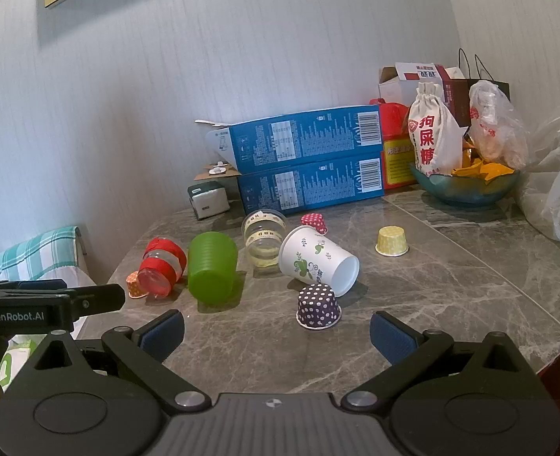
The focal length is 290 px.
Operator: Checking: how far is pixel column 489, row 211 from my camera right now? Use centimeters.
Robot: 45.2 centimeters
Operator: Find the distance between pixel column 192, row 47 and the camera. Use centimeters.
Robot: 68.6 centimeters
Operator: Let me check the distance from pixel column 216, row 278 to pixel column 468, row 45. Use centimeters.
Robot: 110.4 centimeters
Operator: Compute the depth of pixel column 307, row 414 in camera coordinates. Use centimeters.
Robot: 5.0 centimeters
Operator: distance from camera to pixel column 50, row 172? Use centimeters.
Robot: 72.1 centimeters
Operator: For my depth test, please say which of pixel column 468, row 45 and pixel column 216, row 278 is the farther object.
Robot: Pixel column 468, row 45
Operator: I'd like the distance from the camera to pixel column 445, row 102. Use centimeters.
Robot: 71.5 centimeters
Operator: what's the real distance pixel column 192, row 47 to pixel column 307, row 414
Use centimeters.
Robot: 87.7 centimeters
